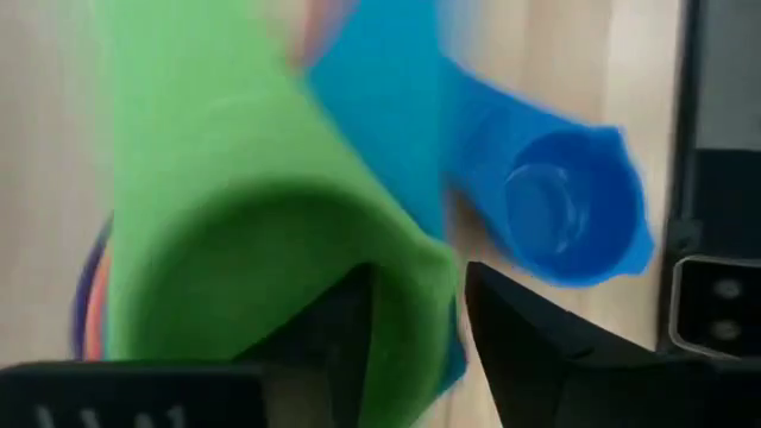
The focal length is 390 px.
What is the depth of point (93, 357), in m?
0.123
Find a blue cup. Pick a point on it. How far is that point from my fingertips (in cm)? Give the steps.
Where the fingertips would meet: pixel (419, 285), depth: about 11.0 cm
Blue cup: pixel (542, 170), depth: about 16.3 cm
Ahead = object depth - fingertip depth = 16.3 - 11.0 = 5.3 cm
Right of the fingertips: about 5.7 cm
Down from the fingertips: about -3.9 cm
Total distance = sqrt(ahead^2 + right^2 + down^2) = sqrt(5.3^2 + 5.7^2 + (-3.9)^2) = 8.7 cm
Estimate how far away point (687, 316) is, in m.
0.178
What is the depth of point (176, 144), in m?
0.124
